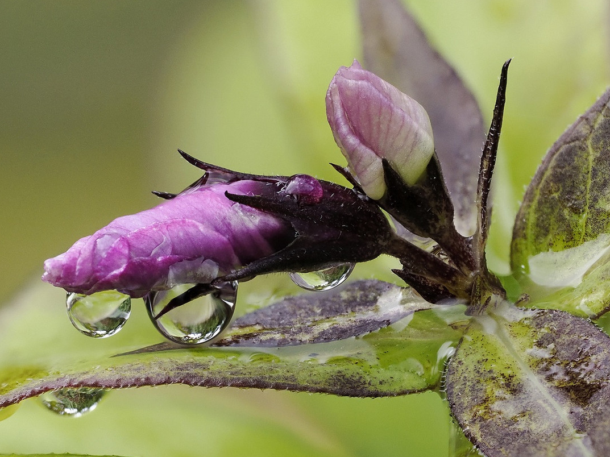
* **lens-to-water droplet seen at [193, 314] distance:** 4.3 centimetres
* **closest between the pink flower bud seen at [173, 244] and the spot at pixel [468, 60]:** The pink flower bud seen at [173, 244]
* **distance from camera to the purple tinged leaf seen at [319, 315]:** 4.7 centimetres
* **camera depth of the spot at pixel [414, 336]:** 4.6 centimetres
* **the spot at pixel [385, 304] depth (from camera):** 4.8 centimetres
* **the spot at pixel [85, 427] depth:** 5.2 centimetres
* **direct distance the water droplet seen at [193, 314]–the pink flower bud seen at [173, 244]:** 0.5 centimetres
